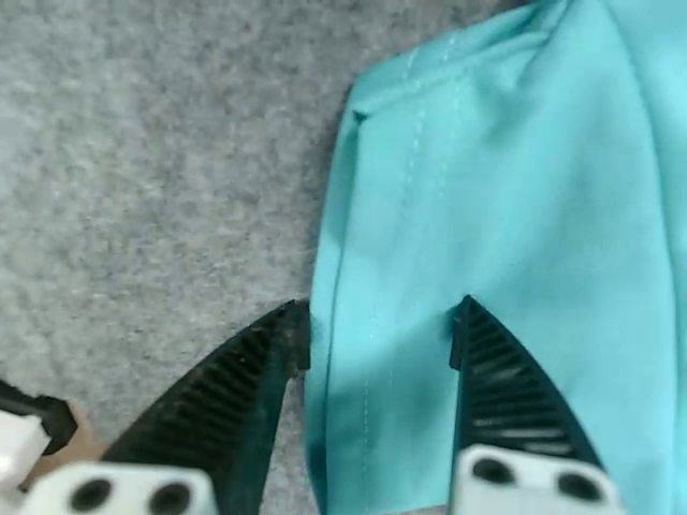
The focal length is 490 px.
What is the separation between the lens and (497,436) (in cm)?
8.1

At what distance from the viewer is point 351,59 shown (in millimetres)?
97

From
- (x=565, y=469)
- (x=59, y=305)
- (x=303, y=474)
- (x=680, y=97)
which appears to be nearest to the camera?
(x=565, y=469)

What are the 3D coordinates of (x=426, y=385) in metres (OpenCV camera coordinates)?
(0.023, 0.035, 0.125)

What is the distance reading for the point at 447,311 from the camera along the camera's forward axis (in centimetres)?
11.7

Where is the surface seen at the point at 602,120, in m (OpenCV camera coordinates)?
(0.055, -0.027, 0.101)

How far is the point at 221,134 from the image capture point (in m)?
0.10

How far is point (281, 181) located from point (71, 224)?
50 millimetres

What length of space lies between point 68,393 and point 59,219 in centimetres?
5.2

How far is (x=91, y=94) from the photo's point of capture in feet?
0.33

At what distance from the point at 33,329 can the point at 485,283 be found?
0.11 meters

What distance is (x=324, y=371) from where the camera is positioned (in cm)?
12.5

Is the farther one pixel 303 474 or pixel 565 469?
pixel 303 474

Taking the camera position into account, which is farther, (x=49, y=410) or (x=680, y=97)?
(x=49, y=410)

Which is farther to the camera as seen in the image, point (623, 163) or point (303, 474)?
point (303, 474)

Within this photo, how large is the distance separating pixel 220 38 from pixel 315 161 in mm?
30

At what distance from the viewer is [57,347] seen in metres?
0.13

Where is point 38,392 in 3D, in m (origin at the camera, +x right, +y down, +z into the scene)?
(-0.082, 0.039, 0.133)

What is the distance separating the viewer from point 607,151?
0.336 ft

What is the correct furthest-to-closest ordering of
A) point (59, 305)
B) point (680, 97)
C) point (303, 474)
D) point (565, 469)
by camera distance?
1. point (303, 474)
2. point (59, 305)
3. point (680, 97)
4. point (565, 469)

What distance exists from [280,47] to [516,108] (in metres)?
0.05

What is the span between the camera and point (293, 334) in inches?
4.51
